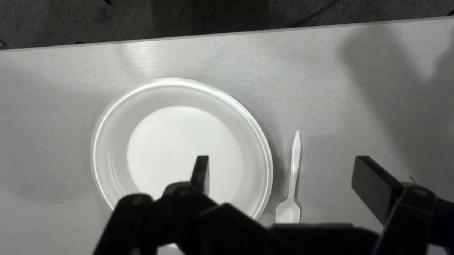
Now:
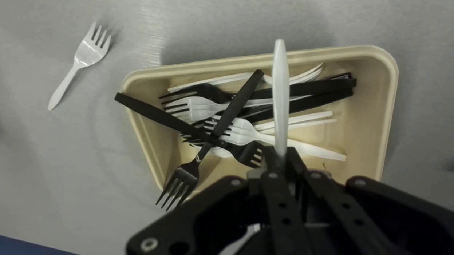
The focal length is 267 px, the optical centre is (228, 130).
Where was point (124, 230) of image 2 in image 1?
out of view
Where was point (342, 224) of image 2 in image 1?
on the gripper
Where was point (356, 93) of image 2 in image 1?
out of view
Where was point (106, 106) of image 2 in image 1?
out of view
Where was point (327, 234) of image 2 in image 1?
on the gripper
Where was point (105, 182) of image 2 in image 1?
out of view
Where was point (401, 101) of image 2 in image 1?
out of view
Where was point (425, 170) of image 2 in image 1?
out of view
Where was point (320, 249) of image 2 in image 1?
on the gripper
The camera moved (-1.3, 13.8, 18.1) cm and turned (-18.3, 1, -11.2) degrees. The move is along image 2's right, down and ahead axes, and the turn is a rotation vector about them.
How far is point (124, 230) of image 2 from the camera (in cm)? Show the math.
In image 1: out of view, so can't triangulate
Depth: about 43.9 cm
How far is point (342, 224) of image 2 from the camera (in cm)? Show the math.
In image 1: it moves with the camera, so can't triangulate
Depth: about 8.8 cm
